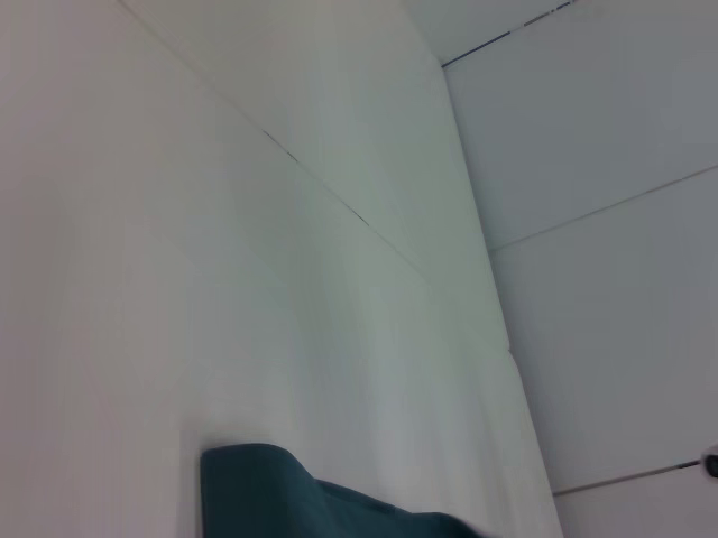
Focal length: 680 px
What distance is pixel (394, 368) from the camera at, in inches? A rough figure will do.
23in.
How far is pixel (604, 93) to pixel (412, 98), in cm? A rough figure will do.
33cm.
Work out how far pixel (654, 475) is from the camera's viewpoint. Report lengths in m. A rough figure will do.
0.89m.
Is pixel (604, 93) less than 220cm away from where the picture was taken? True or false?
True.
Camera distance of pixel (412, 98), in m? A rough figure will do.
1.01m.
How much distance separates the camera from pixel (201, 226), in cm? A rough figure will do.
40cm.
